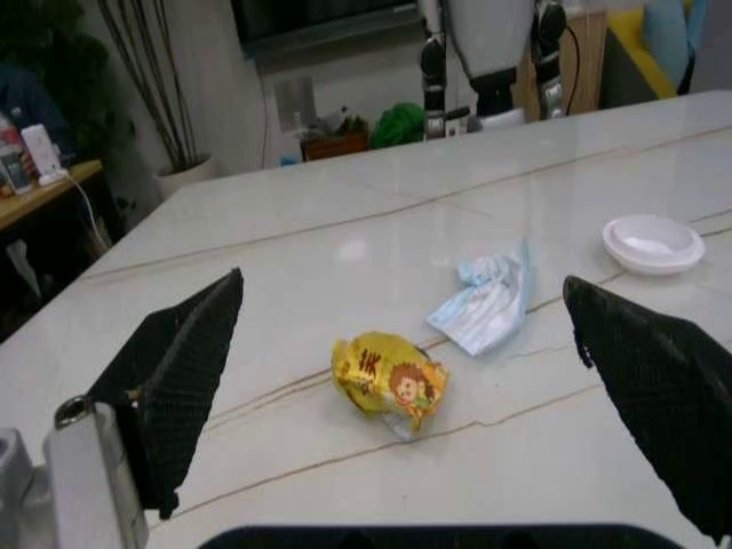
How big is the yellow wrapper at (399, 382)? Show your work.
Actual size: about 9.8 cm
Edges: (333, 352), (439, 401)
Size in the image = sqrt((439 - 333)^2 + (401 - 352)^2) = 117 px
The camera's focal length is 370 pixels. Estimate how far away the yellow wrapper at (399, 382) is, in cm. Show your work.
Distance from the camera = focal length * actual size / size in the image = 370 * 9.8 / 117 = 31.0 cm
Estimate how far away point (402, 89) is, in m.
2.393
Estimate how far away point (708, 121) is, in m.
0.684
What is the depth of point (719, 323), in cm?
34.4
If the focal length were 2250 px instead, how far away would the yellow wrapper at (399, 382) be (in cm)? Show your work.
Distance from the camera = focal length * actual size / size in the image = 2250 * 9.8 / 117 = 188.5 cm
